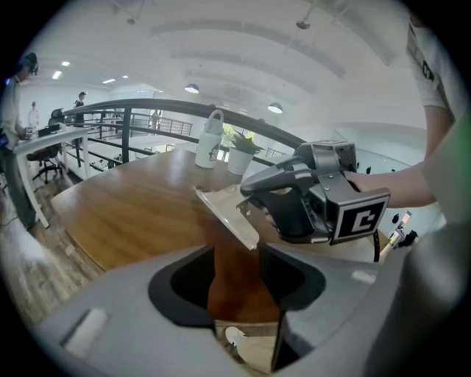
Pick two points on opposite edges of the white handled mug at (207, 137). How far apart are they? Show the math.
True size ≈ 7.7 cm
Edge pixels: (200, 136), (221, 141)
Size in the image = sqrt((221 - 200)^2 + (141 - 136)^2) = 22 px
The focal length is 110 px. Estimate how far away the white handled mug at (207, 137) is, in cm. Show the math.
Depth = focal length * true size / size in the image = 110 * 7.7 / 22 = 38.5 cm
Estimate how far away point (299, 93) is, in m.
2.896
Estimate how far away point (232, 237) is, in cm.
17.1
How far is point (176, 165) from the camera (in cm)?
35.8
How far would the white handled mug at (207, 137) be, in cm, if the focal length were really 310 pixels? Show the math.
Depth = focal length * true size / size in the image = 310 * 7.7 / 22 = 108.5 cm
